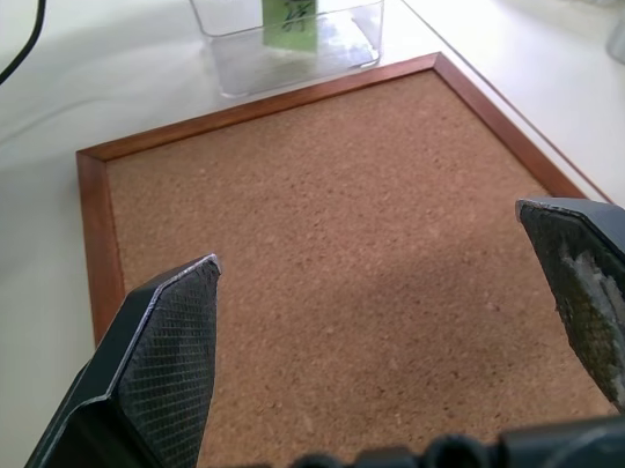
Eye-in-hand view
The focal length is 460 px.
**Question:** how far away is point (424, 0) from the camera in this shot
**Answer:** About 467 mm

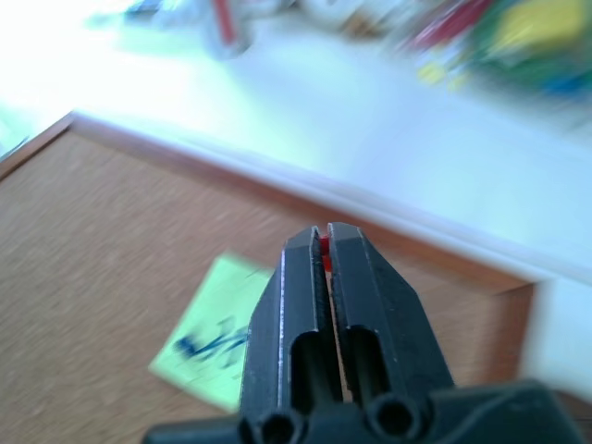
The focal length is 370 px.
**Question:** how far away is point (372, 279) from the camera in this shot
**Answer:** About 72 mm

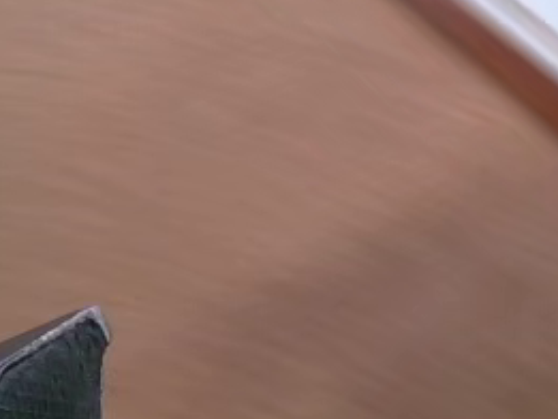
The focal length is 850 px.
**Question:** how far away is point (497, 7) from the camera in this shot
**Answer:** About 318 mm

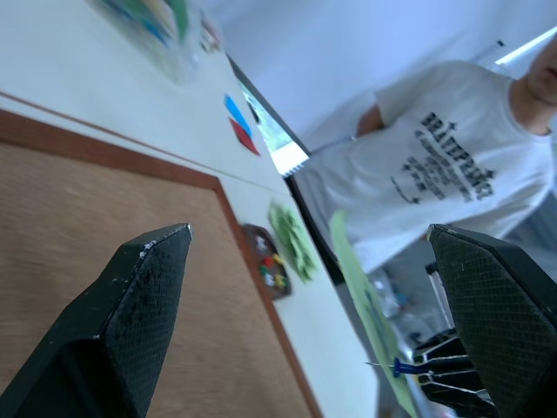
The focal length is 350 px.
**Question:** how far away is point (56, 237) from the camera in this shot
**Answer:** About 158 mm

